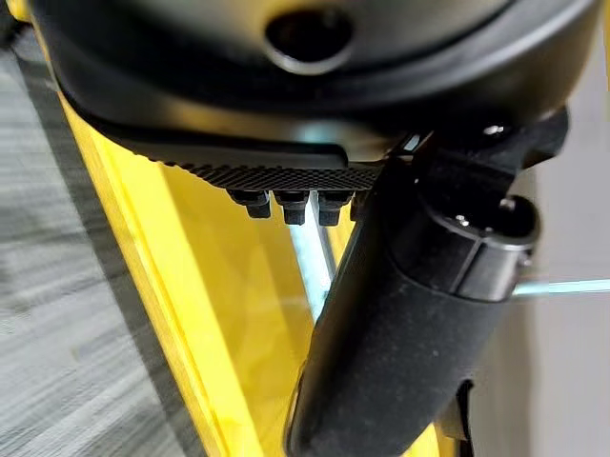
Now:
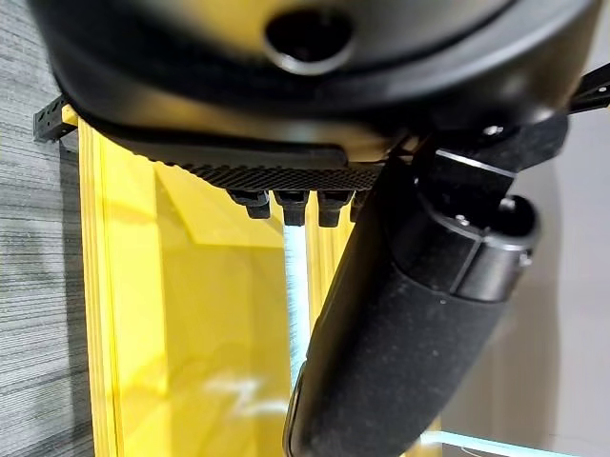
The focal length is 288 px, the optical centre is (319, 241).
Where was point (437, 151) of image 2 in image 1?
on the gripper
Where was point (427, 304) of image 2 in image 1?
on the gripper
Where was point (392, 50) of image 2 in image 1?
on the gripper
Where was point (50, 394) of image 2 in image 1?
[106, 280]
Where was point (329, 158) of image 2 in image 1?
on the gripper
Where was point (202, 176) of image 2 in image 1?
on the gripper
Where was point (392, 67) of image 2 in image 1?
on the gripper
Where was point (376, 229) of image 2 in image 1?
on the gripper
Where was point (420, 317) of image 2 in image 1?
on the gripper
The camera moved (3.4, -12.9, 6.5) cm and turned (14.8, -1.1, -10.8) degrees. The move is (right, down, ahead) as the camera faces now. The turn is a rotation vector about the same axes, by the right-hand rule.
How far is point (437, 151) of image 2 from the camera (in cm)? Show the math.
In image 1: it moves with the camera, so can't triangulate
Depth by eye ≈ 5.5 cm
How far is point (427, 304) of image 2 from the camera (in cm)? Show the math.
In image 1: it moves with the camera, so can't triangulate
Depth by eye ≈ 6.0 cm
